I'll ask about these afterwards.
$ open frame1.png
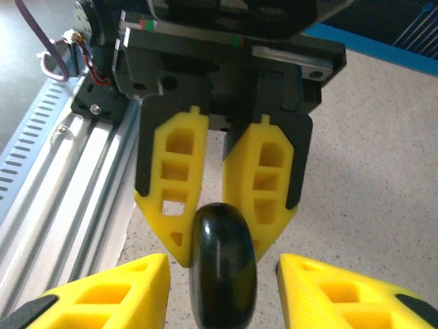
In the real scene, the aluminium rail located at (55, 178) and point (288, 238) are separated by 31 cm, point to point.
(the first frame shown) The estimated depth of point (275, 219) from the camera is 11 cm.
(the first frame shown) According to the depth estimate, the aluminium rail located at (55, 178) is 33 cm from the camera.
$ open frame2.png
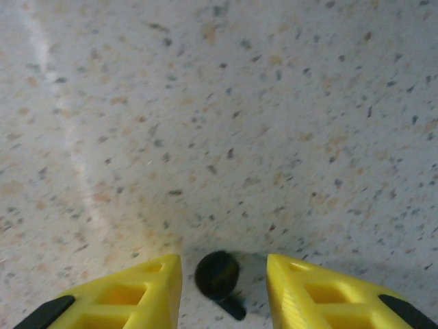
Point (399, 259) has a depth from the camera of 10 cm.
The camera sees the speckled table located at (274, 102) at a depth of 8 cm.
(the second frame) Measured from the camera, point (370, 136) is 8 cm away.
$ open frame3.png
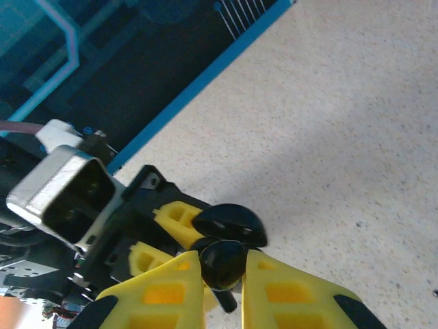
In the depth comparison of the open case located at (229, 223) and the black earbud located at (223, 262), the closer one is the black earbud.
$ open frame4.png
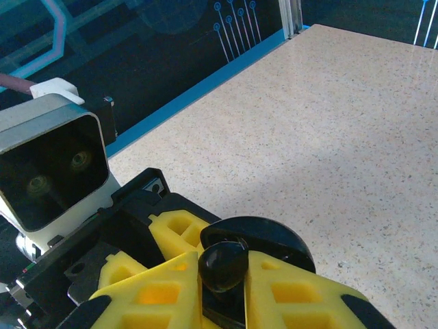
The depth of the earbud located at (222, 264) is 8 cm.
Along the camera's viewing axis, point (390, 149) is 38 cm out.
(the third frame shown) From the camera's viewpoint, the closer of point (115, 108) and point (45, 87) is point (45, 87).
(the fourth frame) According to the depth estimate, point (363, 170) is 38 cm from the camera.
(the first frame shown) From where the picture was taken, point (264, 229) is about 11 cm away.
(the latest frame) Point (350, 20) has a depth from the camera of 60 cm.
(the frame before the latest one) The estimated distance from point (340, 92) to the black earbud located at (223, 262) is 43 cm.
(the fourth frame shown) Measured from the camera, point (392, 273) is 29 cm away.
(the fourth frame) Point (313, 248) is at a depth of 33 cm.
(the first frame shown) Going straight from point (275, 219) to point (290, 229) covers 27 cm.
